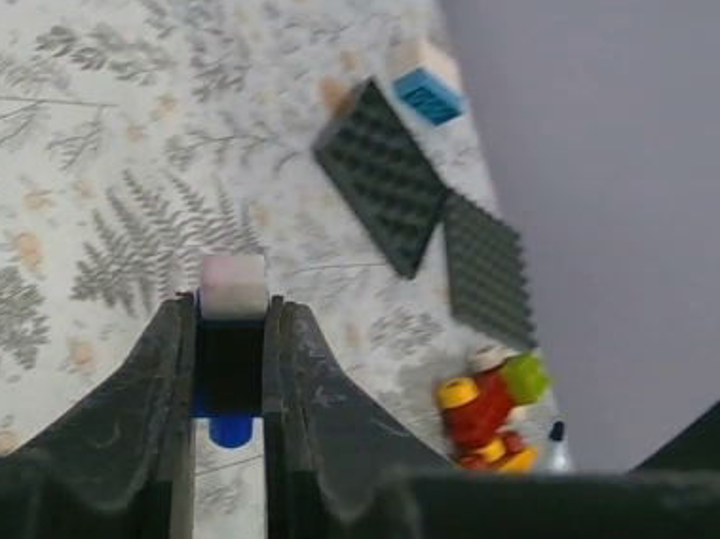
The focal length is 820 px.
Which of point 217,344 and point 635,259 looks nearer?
point 217,344

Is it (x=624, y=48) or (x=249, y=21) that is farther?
(x=624, y=48)

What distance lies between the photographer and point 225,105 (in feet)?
1.76

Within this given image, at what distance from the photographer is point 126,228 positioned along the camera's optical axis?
435 mm

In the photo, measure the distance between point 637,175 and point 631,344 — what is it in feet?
0.53

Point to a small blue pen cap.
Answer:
(230, 427)

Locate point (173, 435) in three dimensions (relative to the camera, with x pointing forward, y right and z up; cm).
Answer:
(8.4, -1.9, -1.7)

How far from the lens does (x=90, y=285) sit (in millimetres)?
405

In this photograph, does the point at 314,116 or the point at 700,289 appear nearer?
the point at 314,116

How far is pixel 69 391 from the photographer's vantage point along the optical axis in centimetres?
37.7

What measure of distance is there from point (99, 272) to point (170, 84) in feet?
0.48

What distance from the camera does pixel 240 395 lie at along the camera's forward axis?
0.13 meters

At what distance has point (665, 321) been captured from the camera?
0.80m

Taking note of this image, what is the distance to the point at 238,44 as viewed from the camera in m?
0.57

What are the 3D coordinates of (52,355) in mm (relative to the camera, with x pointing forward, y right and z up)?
(375, -146, -41)

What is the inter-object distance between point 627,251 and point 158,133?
1.667 ft

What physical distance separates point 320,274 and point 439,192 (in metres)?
0.20

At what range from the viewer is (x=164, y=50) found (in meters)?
0.50
